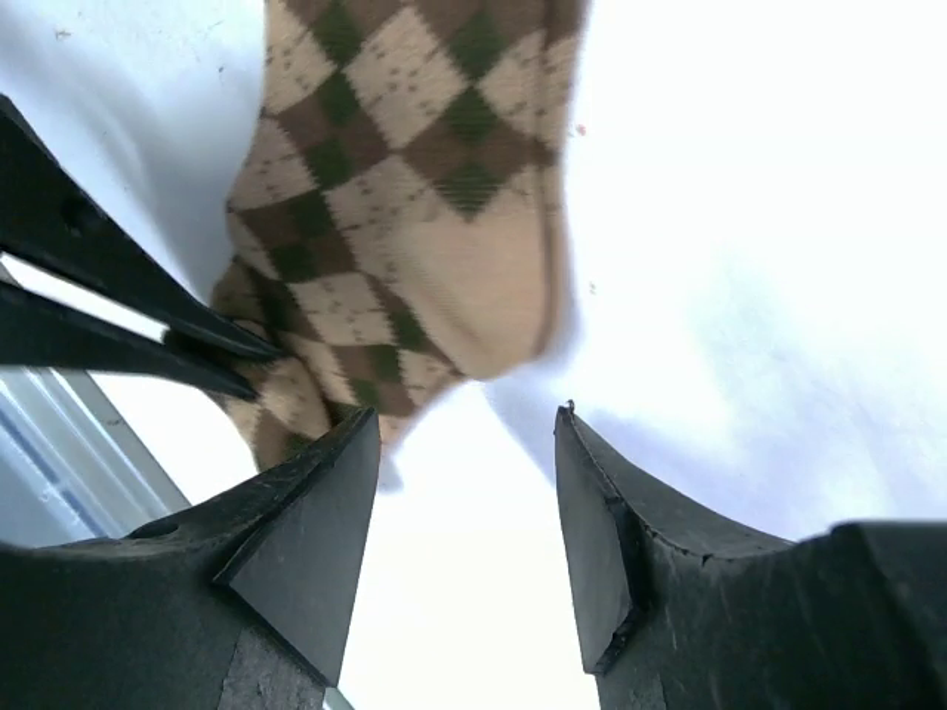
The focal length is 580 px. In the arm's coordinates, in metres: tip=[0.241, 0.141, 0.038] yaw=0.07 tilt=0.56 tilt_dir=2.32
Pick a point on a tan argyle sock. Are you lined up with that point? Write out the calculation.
Tan argyle sock: pixel (395, 228)
Where the gripper would land: (501, 379)
Gap right in the image ≈ -0.028 m
Gap up in the image ≈ 0.043 m
Image right, in the arm's axes = (cos(yaw), sin(yaw)) = (cos(0.07), sin(0.07)) = (0.998, 0.070)
Image up, in the arm's axes = (-sin(yaw), cos(yaw)) = (-0.070, 0.998)
Move = gap right × image right + gap up × image up = -0.028 × (0.998, 0.070) + 0.043 × (-0.070, 0.998) = (-0.031, 0.041) m
New position = tip + move = (0.241, 0.141) + (-0.031, 0.041) = (0.210, 0.182) m
Length of the move = √((-0.031)² + 0.041²) = 0.051 m
Lined up (within 0.02 m)? 0.051 ≥ 0.02, so no
